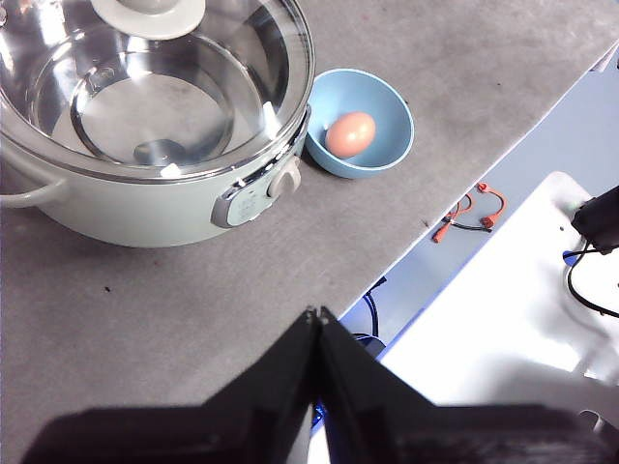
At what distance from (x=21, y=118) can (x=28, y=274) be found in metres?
0.145

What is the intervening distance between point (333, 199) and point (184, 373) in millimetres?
217

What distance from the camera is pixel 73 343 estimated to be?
0.347 meters

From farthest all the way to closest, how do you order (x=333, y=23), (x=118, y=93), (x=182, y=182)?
(x=333, y=23), (x=118, y=93), (x=182, y=182)

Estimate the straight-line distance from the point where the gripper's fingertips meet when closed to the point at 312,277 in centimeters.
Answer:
28.5

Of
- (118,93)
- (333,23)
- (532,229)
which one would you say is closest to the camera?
(118,93)

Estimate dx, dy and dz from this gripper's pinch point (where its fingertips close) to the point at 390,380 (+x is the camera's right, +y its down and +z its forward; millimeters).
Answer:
(15, 2, -46)

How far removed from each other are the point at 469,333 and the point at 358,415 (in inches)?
15.53

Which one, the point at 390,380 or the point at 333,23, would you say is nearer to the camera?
the point at 390,380

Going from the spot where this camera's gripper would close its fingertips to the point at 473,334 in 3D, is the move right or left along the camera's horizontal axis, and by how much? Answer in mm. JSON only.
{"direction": "right", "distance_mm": 154}

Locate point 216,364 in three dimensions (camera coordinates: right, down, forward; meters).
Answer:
(-0.084, 0.110, 0.367)

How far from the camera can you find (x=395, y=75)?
546mm

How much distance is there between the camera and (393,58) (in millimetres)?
557

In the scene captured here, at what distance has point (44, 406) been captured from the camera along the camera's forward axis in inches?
12.88

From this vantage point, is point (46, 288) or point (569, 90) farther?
point (569, 90)

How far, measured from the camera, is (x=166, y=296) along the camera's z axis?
0.378 meters

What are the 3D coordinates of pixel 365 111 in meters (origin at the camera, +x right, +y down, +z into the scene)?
(0.053, -0.132, 0.479)

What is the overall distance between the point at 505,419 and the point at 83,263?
0.386 metres

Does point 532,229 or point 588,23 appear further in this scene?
point 588,23

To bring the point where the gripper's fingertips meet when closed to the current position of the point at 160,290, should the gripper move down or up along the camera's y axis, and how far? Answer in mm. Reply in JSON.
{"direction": "down", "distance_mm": 23}

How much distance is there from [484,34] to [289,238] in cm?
42.9

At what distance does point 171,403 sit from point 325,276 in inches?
6.69

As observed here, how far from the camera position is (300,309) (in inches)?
15.86

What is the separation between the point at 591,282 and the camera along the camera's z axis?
0.494 meters

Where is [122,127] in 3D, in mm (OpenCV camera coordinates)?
(-174, -95, 395)

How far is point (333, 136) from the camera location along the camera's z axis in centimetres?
45.4

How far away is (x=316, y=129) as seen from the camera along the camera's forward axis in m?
0.463
